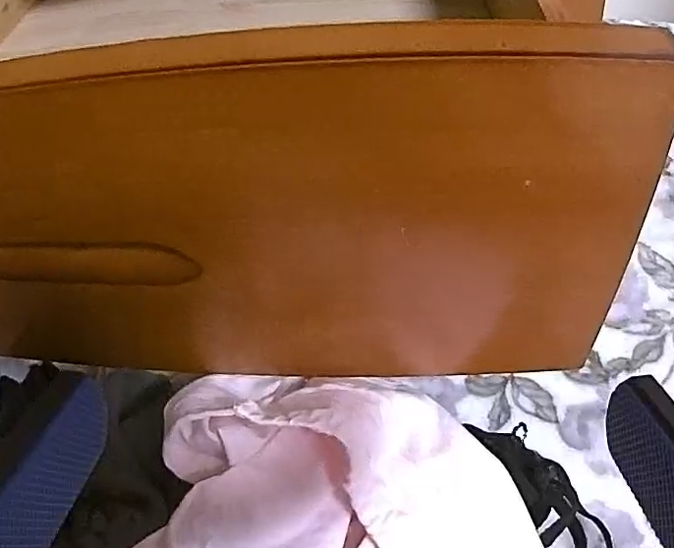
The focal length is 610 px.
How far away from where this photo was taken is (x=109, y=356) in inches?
9.80

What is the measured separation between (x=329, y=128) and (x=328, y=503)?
0.452 feet

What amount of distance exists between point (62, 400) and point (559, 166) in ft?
0.437

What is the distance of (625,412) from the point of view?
10.6cm

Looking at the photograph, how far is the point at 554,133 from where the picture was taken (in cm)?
14.5

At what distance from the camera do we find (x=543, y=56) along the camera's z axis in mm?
129

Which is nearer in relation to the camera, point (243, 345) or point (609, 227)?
point (609, 227)

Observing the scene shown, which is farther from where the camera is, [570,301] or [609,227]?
[570,301]

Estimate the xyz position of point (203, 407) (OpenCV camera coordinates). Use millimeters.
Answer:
(-49, 50, 217)

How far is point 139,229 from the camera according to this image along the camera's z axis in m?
0.184

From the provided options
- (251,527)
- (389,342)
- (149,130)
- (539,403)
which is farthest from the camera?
(539,403)

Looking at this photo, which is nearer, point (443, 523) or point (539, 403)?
point (443, 523)

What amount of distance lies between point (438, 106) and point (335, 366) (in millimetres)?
128

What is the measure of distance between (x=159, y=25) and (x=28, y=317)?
22.3cm

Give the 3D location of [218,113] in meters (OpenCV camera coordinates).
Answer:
(-0.030, -0.041, 0.148)

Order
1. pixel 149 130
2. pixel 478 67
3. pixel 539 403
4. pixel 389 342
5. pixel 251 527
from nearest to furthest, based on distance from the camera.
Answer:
pixel 478 67
pixel 149 130
pixel 251 527
pixel 389 342
pixel 539 403

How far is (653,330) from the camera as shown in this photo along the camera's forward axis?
0.376 meters

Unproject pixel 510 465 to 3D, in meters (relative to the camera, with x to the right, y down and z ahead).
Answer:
(0.083, 0.096, 0.276)

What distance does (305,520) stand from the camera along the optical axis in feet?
0.681

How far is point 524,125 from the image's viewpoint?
14.4cm

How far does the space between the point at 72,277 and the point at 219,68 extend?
11.1 centimetres

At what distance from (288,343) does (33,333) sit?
116mm

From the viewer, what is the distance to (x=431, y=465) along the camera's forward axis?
0.220m
